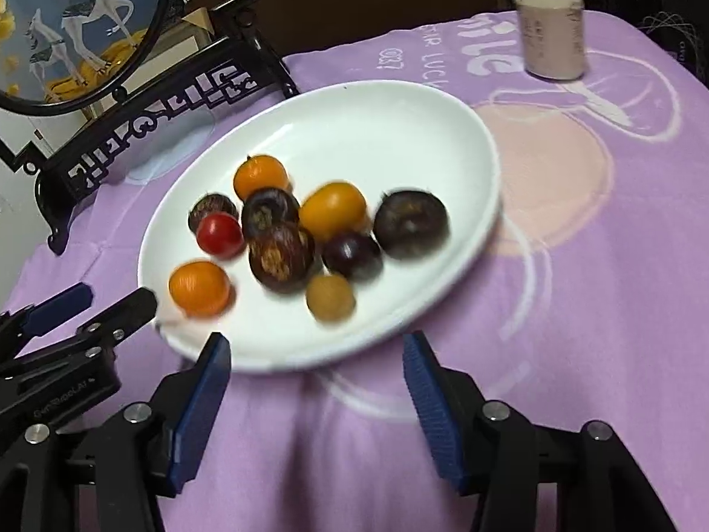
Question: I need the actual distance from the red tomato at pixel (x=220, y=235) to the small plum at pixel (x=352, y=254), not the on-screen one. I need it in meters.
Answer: around 0.100 meters

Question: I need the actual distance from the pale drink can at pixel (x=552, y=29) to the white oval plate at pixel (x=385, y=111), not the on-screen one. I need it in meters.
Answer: around 0.169 meters

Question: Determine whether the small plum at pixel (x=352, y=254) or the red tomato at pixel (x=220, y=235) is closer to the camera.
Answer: the small plum

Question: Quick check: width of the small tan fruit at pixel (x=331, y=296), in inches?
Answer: around 1.0 inches

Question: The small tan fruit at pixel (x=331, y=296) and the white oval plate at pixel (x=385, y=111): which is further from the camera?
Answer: the white oval plate

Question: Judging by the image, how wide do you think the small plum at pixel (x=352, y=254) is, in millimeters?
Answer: around 29 millimeters

